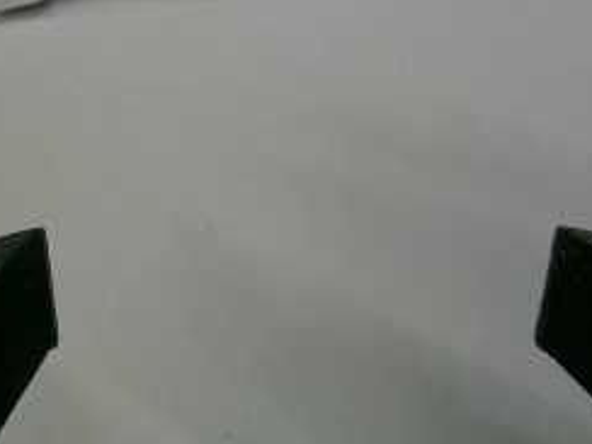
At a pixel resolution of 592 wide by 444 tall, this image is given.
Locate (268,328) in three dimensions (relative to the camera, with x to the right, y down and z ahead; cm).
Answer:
(-0.8, 2.8, 13.9)

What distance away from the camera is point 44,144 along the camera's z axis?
7.33 inches

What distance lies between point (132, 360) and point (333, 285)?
0.057 meters

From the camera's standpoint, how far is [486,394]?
12.6cm

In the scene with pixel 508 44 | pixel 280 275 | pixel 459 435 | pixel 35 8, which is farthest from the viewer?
pixel 35 8

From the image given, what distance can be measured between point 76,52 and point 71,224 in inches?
3.71

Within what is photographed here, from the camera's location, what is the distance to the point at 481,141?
0.556ft

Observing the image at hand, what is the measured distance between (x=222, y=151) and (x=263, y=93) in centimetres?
3.0

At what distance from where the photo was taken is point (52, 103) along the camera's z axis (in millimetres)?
200

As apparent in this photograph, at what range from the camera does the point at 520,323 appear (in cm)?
13.5

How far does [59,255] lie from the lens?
0.517 feet

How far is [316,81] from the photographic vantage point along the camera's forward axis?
7.59 inches

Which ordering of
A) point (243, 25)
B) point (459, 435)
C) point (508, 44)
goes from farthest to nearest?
point (243, 25) > point (508, 44) > point (459, 435)

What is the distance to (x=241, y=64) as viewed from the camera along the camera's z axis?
202mm

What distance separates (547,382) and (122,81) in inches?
6.86

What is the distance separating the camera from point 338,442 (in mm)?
122

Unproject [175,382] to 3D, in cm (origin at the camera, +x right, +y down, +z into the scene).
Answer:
(-3.1, 4.1, 13.2)

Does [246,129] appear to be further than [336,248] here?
Yes

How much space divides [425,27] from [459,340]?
0.410ft

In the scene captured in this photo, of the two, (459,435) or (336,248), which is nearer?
(459,435)

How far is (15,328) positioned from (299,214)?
95 mm

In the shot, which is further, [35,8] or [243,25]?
[35,8]

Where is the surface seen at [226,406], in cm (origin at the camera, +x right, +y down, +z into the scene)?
(-1.7, 4.5, 12.8)
